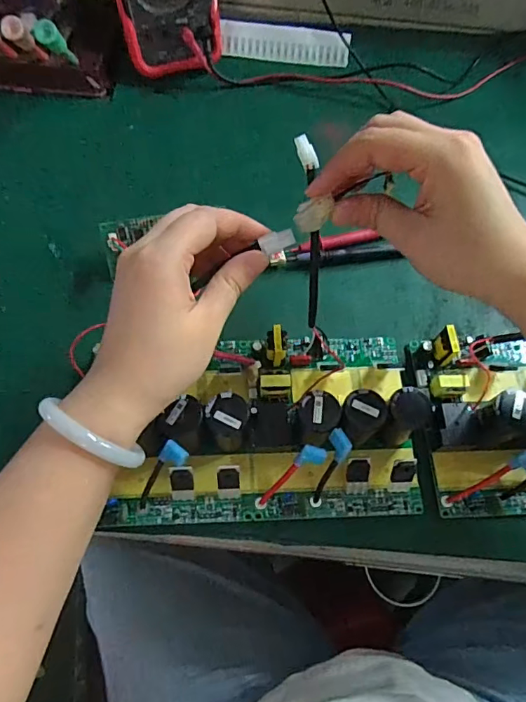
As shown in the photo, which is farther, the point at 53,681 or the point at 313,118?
the point at 53,681

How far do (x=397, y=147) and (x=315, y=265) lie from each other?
0.105 meters

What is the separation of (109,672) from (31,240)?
0.446 metres

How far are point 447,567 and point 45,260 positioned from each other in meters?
0.434

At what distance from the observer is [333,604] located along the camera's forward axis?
53.2cm

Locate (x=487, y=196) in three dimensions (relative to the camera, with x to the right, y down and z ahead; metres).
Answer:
(0.114, -0.078, 0.243)

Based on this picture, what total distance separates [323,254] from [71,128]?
292 millimetres

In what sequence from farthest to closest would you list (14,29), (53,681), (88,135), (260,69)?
(53,681)
(260,69)
(88,135)
(14,29)

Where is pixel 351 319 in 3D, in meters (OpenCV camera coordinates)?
(0.075, -0.027, 0.408)

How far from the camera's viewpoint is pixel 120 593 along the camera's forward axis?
1.716 ft

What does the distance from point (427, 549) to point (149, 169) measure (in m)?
0.423

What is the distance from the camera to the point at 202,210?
0.868 ft

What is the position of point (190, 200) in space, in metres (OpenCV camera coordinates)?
(-0.071, -0.147, 0.467)

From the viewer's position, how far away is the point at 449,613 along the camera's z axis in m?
0.537

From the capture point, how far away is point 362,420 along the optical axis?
319 mm

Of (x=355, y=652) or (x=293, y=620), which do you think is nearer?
(x=355, y=652)

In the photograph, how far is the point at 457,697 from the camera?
405 mm

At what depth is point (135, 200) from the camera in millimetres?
461

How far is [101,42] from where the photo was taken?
19.91 inches

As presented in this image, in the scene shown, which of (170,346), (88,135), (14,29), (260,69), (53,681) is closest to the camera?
(170,346)

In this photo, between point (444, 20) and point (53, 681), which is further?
point (53, 681)

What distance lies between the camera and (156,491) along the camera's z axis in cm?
32.7

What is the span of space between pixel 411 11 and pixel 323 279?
0.339 m
